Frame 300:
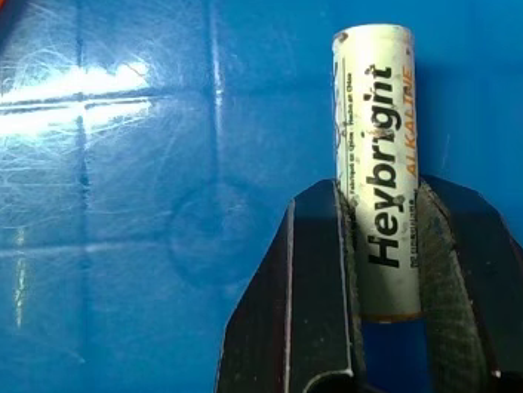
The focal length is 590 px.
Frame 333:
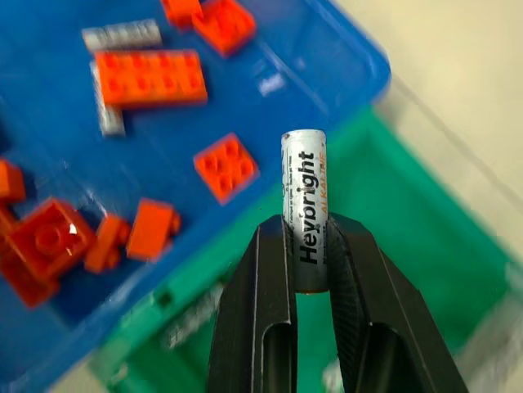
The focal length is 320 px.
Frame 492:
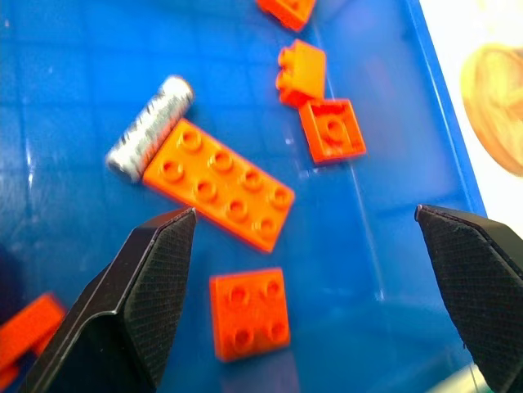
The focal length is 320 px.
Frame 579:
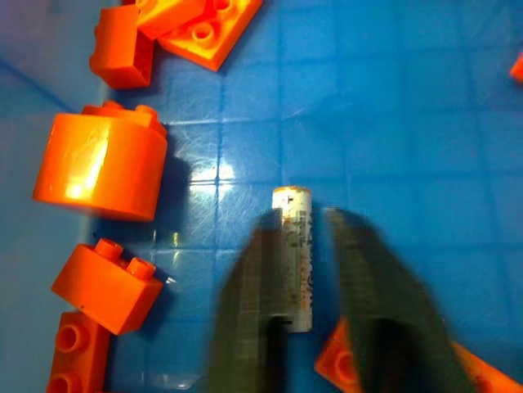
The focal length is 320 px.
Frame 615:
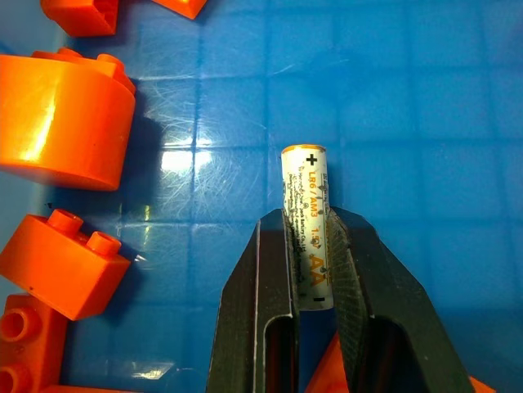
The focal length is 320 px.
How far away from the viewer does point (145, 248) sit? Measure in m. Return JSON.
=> {"result_m": 0.107}
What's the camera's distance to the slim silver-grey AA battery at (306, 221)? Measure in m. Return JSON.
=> {"result_m": 0.093}
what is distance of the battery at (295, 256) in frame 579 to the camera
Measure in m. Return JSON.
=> {"result_m": 0.102}
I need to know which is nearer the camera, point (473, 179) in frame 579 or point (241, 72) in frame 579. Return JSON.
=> {"result": "point (473, 179) in frame 579"}
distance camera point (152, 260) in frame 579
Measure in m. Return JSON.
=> {"result_m": 0.123}
